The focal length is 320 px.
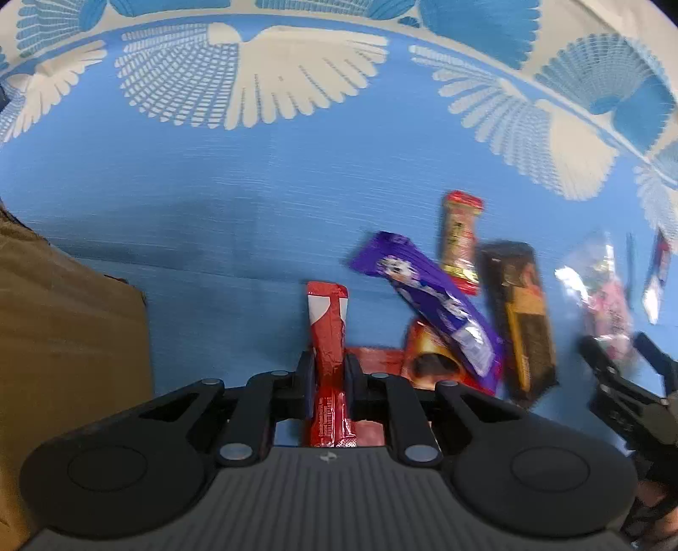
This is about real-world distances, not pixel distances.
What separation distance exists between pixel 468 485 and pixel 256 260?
6.45 inches

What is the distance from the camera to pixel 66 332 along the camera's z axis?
0.290 feet

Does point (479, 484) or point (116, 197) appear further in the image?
point (116, 197)

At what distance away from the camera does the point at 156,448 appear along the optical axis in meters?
0.054

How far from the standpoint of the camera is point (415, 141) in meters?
0.215

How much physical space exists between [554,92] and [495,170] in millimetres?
187

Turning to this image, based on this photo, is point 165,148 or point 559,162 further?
point 559,162

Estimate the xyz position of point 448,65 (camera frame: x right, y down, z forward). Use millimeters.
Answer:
(111, -207, 233)

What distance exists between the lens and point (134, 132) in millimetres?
194

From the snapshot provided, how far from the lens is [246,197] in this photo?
0.630ft

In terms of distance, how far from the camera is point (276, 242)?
0.188 m

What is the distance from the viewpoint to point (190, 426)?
0.210 feet

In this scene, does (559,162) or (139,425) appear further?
(559,162)

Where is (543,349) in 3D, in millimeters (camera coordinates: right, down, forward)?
(148, 46, 180)

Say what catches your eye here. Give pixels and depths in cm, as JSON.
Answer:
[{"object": "purple bar", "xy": [428, 297], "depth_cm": 17.3}, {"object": "red wrapper", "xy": [329, 335], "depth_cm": 15.9}]

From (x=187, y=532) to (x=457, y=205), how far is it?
8.71 inches

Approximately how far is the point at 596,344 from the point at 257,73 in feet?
1.168

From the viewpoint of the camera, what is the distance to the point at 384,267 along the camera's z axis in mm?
175
